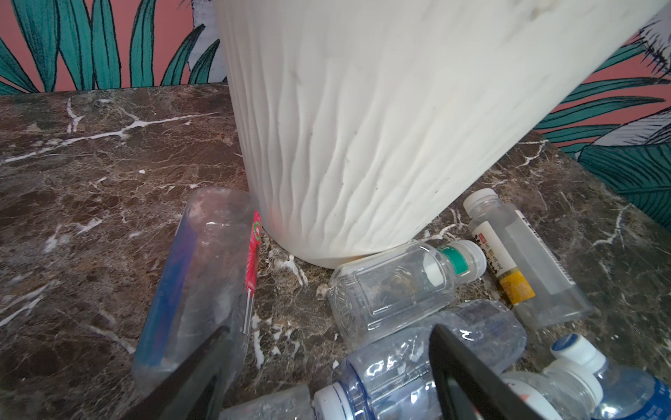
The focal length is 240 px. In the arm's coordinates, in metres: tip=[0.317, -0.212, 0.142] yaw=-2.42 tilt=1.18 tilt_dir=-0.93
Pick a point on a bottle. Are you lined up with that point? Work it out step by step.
Bottle: pixel (548, 301)
Where the gripper would land if lowered vertically: (294, 378)
Gap right in the image ~ 0.237 m
Gap up in the image ~ 0.056 m
Image right, in the arm's axes = (cos(yaw), sin(yaw)) = (cos(-2.42), sin(-2.42)) = (-0.751, -0.661)
Image up, in the arm's axes = (-sin(yaw), cos(yaw)) = (0.661, -0.751)
Move = gap right * image right + gap up * image up = 0.237 * (-0.751, -0.661) + 0.056 * (0.661, -0.751) = (-0.141, -0.199) m
Goal = tip + move = (0.317, -0.212) + (-0.141, -0.199) = (0.176, -0.411) m
Length of the move = sqrt((-0.141)**2 + (-0.199)**2) = 0.244 m
Lined up (within 0.02 m)? 0.244 >= 0.02, so no
